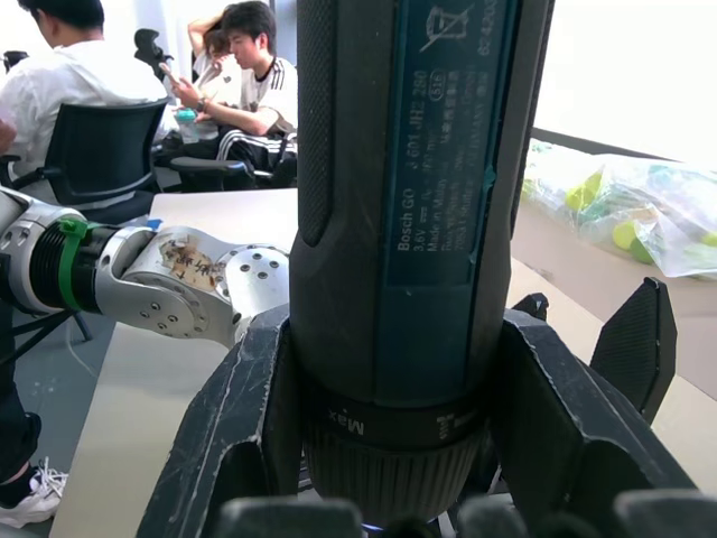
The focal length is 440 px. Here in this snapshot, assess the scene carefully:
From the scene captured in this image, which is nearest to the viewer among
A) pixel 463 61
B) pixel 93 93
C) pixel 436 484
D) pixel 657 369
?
pixel 463 61

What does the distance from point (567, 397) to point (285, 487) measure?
0.136 feet

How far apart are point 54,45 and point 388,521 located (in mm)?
1639

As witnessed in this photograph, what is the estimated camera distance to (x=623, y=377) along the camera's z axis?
14.8 cm

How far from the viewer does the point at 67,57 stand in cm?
122.7

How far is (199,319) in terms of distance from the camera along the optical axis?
0.836ft

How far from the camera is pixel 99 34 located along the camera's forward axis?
1297 millimetres

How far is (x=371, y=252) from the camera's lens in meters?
0.061

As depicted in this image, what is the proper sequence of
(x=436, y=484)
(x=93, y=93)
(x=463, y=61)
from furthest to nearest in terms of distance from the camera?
(x=93, y=93), (x=436, y=484), (x=463, y=61)

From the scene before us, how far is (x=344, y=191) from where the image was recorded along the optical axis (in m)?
0.060

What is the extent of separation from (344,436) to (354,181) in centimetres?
4.3

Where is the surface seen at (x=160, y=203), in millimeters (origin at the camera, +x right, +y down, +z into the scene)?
(-279, -87, 618)

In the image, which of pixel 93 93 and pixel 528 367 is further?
pixel 93 93

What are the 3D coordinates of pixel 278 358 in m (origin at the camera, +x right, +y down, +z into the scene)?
(-0.013, 0.015, 0.071)

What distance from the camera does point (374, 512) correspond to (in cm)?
8.1

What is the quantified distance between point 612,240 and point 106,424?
0.537 meters

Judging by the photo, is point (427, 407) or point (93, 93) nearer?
point (427, 407)

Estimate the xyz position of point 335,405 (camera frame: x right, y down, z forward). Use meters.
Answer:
(-0.004, 0.023, 0.073)

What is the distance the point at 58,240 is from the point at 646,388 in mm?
304

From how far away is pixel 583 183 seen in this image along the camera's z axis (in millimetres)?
581

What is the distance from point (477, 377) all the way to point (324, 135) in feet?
0.150

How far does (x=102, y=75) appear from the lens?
1268 mm
